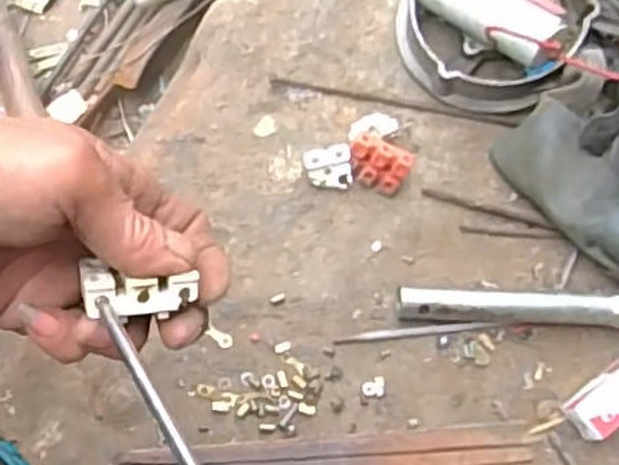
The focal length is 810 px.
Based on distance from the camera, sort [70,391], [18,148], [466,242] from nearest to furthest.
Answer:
[18,148] → [70,391] → [466,242]

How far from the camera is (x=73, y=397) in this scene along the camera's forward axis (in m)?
0.529

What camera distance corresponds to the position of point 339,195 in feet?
1.927

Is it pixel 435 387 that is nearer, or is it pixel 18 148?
pixel 18 148

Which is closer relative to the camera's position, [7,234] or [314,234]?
[7,234]

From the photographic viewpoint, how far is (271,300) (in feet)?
1.853

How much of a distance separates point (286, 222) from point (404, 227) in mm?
83

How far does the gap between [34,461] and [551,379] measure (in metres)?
0.353

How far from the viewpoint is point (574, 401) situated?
1.819 feet

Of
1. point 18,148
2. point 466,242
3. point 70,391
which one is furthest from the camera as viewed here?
point 466,242

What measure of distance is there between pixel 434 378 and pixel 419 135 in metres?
0.175

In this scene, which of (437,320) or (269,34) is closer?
(437,320)

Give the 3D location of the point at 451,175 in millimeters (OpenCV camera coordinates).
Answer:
(100, -40, 603)

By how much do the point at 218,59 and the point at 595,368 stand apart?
0.349 m

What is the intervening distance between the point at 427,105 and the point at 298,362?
0.210m

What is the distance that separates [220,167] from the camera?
59.9 cm

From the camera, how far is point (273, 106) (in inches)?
23.97

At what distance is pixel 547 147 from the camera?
1.885ft

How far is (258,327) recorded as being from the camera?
55.9 cm

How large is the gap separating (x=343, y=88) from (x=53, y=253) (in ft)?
1.124

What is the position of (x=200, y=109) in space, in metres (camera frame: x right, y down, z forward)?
(-0.083, -0.093, 0.616)

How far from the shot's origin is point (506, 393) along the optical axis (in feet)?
1.868

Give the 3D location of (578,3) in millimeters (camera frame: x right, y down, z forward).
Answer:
(186, -160, 611)
